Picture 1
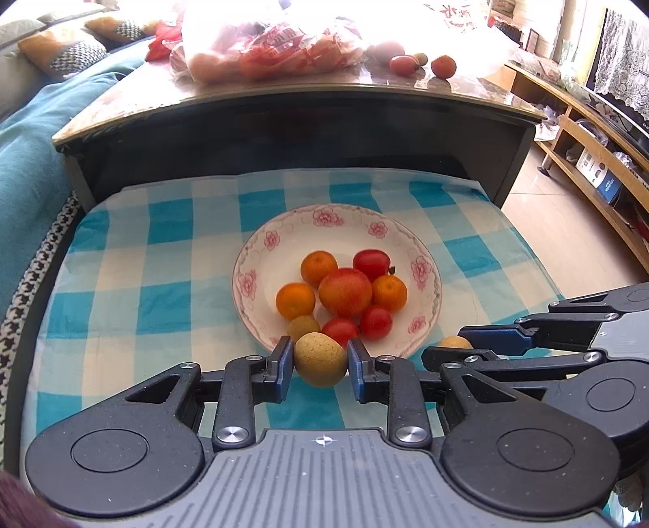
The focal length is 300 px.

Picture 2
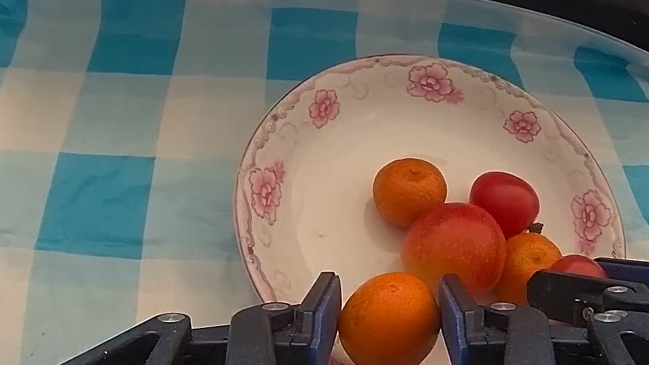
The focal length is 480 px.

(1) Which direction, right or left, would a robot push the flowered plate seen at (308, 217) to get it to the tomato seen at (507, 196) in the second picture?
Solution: right
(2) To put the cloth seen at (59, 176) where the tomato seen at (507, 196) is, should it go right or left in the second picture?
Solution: right
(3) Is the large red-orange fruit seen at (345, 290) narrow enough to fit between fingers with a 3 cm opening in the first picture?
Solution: no
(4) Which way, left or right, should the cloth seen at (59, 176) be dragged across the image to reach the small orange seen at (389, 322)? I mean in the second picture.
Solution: right
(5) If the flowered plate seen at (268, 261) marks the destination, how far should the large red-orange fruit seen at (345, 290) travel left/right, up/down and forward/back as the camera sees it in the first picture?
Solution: left 7.0 cm, up 2.5 cm, forward 4.7 cm
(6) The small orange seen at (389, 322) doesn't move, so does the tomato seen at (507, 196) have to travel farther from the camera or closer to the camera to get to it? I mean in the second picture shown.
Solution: closer
